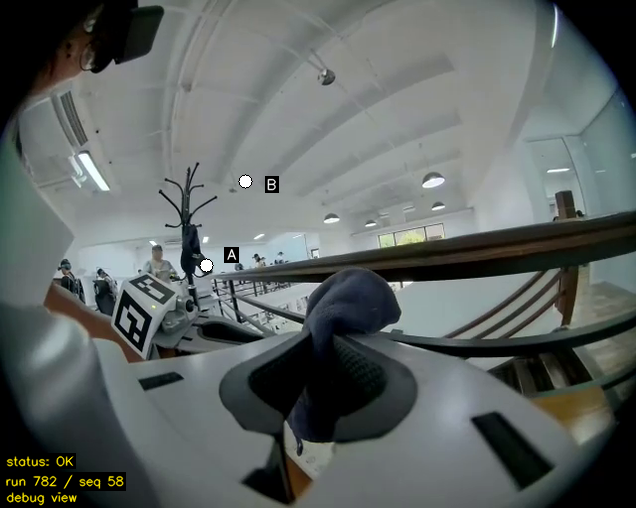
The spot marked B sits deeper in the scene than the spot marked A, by 371 cm.
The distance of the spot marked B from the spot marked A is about 494 cm.
